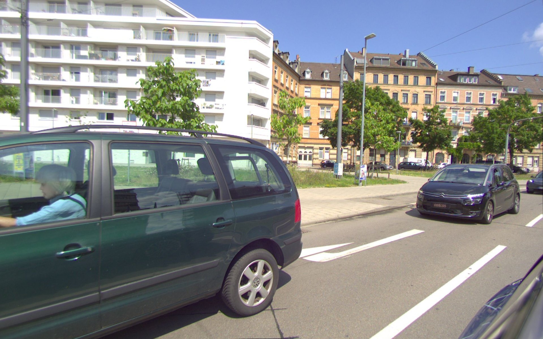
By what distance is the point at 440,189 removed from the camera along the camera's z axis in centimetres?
788

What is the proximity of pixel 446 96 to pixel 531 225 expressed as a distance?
55716mm

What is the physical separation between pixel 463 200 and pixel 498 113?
4006cm

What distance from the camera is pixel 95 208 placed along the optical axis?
3.18m

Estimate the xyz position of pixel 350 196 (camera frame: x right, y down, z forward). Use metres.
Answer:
(3.51, 1.25, 11.94)

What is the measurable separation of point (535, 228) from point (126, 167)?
9.07 m

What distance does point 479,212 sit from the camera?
7.34m

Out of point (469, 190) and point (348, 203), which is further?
point (348, 203)

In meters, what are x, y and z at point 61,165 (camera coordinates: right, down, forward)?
(-1.53, 0.00, 2.07)

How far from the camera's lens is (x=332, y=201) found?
10.1 m

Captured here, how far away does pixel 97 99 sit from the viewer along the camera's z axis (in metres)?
37.1

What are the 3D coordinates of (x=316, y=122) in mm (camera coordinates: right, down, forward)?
(9031, -7913, 52547)

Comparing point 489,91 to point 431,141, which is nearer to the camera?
point 431,141

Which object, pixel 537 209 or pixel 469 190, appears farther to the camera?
pixel 537 209

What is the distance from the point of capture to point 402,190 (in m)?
15.0

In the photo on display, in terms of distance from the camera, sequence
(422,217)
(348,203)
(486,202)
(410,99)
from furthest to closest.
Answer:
(410,99), (348,203), (422,217), (486,202)

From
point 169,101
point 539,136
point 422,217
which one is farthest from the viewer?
point 539,136

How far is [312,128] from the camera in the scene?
52.6 m

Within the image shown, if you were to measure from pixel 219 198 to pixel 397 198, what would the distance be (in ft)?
36.3

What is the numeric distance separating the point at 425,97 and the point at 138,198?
6022cm

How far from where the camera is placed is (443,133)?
3560 cm

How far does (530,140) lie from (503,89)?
76.9ft

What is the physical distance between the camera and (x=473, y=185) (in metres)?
7.68
